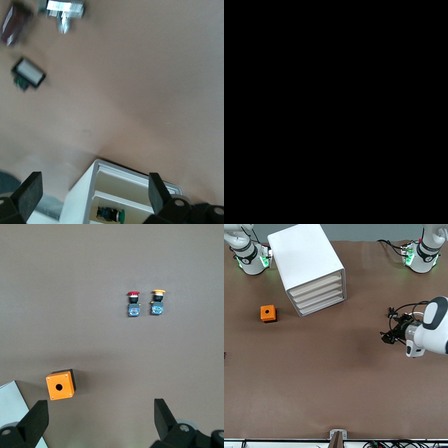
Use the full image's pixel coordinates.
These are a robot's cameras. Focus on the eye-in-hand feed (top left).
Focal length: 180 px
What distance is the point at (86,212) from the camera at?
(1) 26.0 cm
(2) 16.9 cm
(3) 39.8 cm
(3) 39.8 cm
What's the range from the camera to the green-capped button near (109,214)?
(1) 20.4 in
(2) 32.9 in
(1) 20.4 in
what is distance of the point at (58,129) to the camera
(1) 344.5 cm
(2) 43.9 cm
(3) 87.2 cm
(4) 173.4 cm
(2) 43.9 cm
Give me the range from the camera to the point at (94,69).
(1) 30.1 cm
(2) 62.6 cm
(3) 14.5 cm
(1) 30.1 cm
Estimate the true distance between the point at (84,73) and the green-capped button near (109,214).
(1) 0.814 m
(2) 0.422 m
(2) 0.422 m
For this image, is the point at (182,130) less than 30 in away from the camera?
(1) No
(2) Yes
(2) Yes
